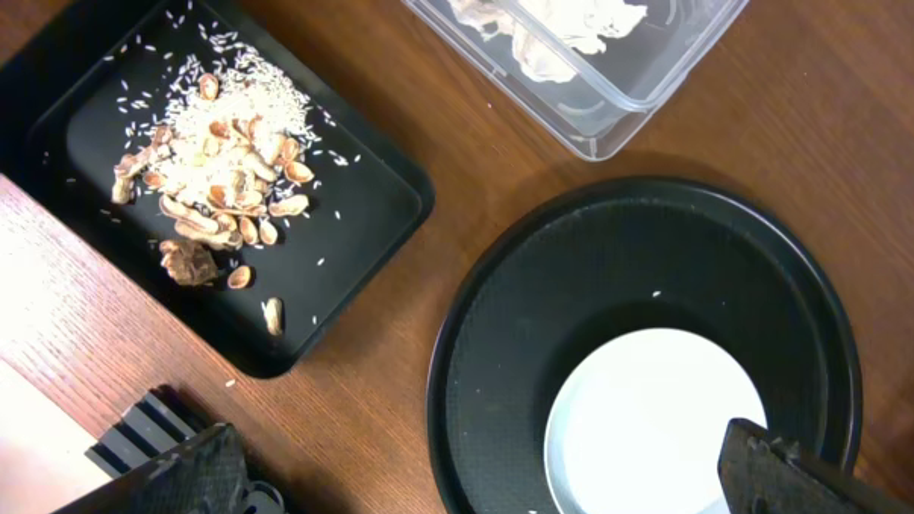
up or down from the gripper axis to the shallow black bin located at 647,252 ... Down.
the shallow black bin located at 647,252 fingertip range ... 0.345 m.
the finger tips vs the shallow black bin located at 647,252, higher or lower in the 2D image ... Lower.
